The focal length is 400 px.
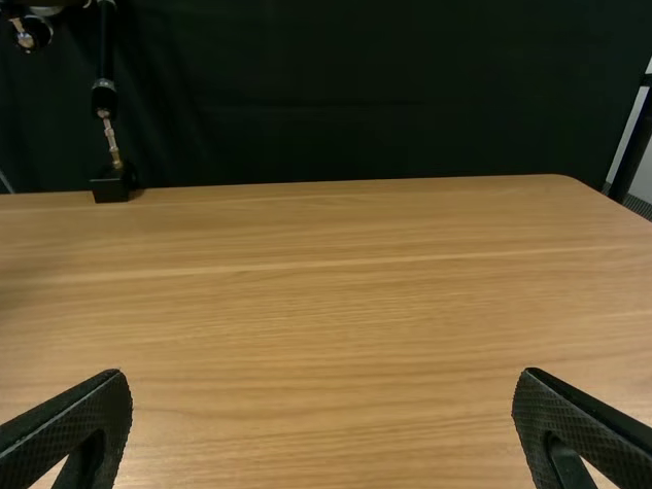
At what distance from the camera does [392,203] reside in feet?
1.826

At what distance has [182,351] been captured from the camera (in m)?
0.313

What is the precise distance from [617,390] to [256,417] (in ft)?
0.834

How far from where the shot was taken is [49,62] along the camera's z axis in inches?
23.07

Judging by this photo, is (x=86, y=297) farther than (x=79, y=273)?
No

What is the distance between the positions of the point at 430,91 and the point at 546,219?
0.962 feet

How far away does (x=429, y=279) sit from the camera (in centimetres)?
40.3

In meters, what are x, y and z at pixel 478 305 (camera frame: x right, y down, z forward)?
(0.139, 0.056, 0.367)

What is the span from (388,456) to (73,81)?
676 mm

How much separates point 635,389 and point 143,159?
0.702m

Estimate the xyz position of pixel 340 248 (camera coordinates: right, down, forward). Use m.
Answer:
(0.016, 0.005, 0.452)

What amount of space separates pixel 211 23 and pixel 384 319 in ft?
1.671

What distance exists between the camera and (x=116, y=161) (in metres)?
0.578

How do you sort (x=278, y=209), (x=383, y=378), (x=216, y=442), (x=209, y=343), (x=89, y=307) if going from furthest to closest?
(x=278, y=209) → (x=89, y=307) → (x=209, y=343) → (x=383, y=378) → (x=216, y=442)

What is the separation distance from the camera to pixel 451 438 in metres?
0.252

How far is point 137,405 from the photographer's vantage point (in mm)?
269

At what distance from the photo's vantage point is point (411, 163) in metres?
0.729

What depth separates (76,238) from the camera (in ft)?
1.537

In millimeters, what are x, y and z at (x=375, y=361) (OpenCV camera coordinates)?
(38, 90, 307)

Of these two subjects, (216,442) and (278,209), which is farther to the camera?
(278,209)

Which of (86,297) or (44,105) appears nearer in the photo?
(86,297)

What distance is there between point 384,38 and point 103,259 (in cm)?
51.3

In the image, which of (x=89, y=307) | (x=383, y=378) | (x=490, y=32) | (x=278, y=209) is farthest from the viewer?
(x=490, y=32)
